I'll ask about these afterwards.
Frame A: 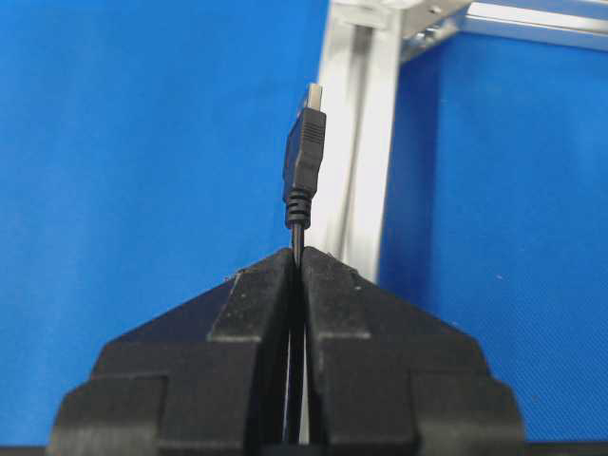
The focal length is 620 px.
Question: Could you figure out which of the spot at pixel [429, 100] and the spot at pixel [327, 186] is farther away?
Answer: the spot at pixel [429, 100]

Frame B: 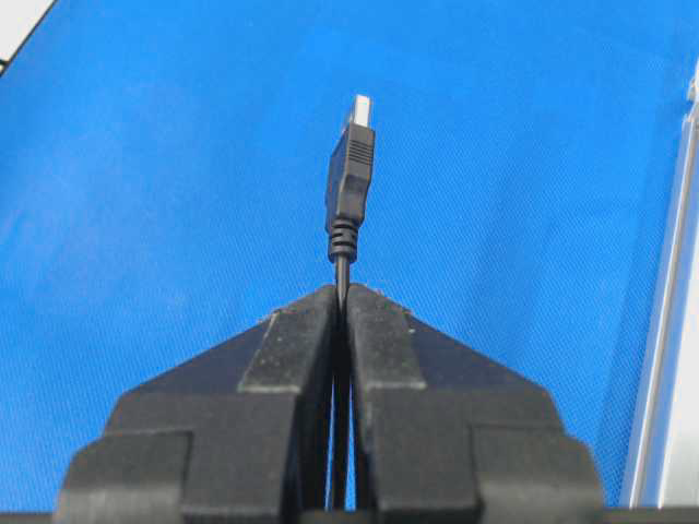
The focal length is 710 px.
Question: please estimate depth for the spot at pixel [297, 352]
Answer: Roughly 112 millimetres from the viewpoint.

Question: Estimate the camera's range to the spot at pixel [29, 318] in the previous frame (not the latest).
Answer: 214 millimetres from the camera.

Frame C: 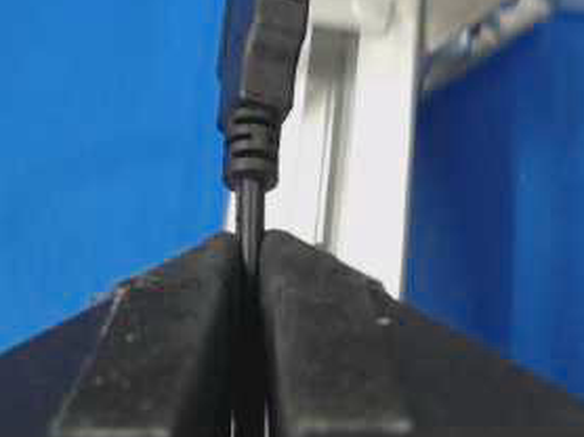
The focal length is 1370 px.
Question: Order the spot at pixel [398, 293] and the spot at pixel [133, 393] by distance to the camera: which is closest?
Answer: Looks like the spot at pixel [133, 393].

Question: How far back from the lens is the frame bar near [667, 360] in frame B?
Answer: Roughly 231 millimetres.

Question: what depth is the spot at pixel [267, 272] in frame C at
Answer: Somewhere near 133 millimetres.

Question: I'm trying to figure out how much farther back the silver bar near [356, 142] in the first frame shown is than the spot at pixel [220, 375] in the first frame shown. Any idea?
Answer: 138 millimetres more distance.

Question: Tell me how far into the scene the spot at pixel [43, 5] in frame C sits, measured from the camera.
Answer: 262 millimetres or so.

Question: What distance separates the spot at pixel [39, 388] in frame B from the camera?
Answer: The camera is 224 millimetres from the spot at pixel [39, 388] in frame B.

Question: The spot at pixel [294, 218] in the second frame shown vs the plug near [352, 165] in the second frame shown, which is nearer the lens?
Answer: It looks like the plug near [352, 165] in the second frame shown is nearer.

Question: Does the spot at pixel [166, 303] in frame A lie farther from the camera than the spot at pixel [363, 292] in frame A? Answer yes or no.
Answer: Yes.

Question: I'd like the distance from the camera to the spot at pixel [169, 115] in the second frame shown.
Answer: I'd say 269 millimetres.

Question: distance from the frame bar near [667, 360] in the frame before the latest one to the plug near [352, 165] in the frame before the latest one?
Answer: Around 143 millimetres.

